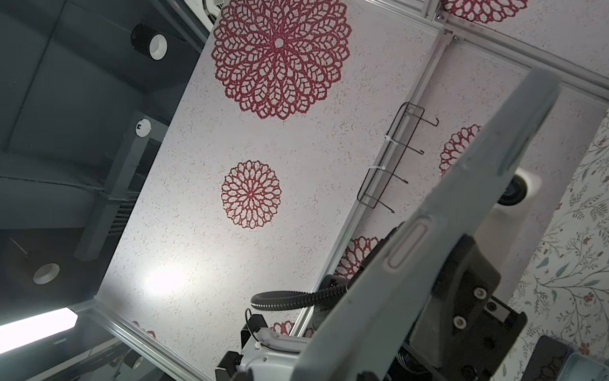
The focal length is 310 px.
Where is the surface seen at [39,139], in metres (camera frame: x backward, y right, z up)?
(-2.530, -2.108, 0.374)

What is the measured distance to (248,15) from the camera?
2.909 ft

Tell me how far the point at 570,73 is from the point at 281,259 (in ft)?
2.521

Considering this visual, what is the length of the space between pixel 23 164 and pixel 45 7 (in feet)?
3.476

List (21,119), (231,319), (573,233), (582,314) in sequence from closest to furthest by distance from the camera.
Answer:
(582,314), (573,233), (231,319), (21,119)

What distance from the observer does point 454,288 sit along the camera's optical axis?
15.0 cm

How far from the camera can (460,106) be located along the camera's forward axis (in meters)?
0.763

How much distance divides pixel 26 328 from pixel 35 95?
242.6cm

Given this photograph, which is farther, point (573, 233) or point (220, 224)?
point (220, 224)

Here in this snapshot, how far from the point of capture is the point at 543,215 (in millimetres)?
704

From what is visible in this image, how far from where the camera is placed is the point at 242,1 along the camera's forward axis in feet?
2.934

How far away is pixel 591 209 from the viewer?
540mm

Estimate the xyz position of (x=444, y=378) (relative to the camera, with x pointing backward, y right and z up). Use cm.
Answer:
(-17.9, 8.3, -10.5)

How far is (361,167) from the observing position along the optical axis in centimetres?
78.6

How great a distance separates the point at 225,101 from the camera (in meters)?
0.875

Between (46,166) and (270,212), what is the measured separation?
255.0 cm

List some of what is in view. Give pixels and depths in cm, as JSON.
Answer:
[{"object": "case", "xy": [418, 273], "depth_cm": 9.7}]

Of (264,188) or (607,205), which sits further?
(264,188)
